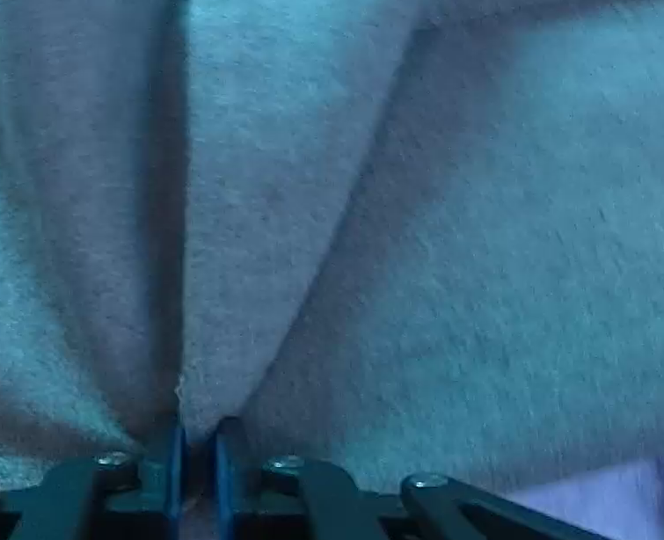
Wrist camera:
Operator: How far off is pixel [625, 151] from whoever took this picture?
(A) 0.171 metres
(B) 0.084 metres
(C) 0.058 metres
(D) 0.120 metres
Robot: (A)
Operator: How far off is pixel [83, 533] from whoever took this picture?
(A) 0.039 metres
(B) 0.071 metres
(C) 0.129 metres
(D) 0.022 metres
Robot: (B)
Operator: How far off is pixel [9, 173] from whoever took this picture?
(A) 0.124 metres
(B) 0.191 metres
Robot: (B)
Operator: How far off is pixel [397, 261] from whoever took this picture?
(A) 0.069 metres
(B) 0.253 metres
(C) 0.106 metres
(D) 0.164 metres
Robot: (D)
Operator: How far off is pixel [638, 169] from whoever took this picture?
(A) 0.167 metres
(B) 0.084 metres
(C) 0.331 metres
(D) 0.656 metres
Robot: (A)
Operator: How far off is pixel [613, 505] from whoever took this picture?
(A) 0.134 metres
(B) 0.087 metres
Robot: (A)
